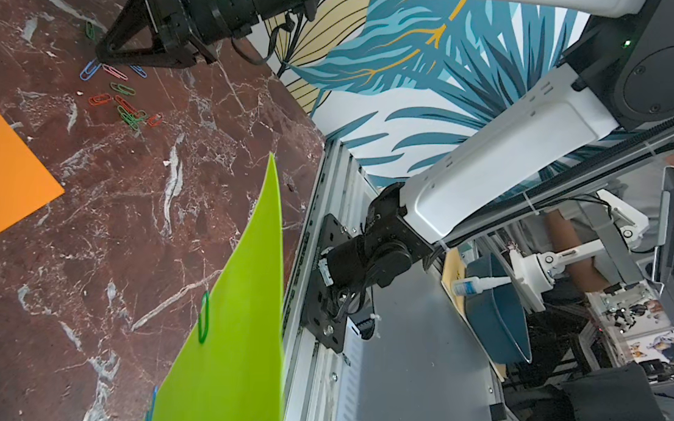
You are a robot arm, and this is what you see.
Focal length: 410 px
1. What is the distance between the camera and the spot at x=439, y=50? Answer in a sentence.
The spot at x=439, y=50 lies at roughly 27.7 inches from the camera.
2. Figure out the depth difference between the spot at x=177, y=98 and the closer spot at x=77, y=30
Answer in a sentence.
Relative to the spot at x=77, y=30, the spot at x=177, y=98 is further back by 3.5 inches.
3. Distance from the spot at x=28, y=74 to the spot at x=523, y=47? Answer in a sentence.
As the crow flies, the spot at x=523, y=47 to the spot at x=28, y=74 is 26.6 inches.
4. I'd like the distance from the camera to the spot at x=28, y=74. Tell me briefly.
The scene depth at the spot at x=28, y=74 is 12.3 inches.
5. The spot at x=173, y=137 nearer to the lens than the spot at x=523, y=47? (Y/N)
Y.
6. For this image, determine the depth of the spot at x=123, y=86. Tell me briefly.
The depth of the spot at x=123, y=86 is 15.7 inches.
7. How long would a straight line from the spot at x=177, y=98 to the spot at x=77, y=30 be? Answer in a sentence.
distance from the spot at x=177, y=98 to the spot at x=77, y=30 is roughly 4.9 inches
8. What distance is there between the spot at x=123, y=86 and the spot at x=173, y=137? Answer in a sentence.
A straight line from the spot at x=123, y=86 to the spot at x=173, y=137 would be 2.8 inches long.
